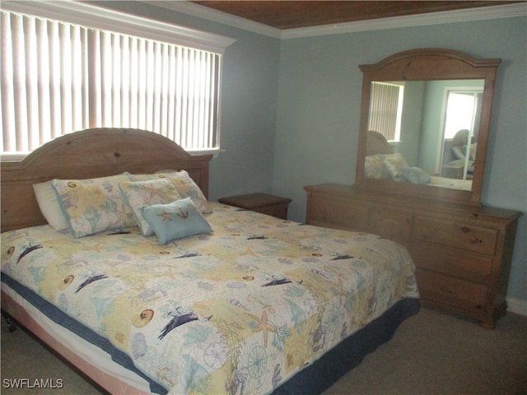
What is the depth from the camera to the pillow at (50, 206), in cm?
284.6
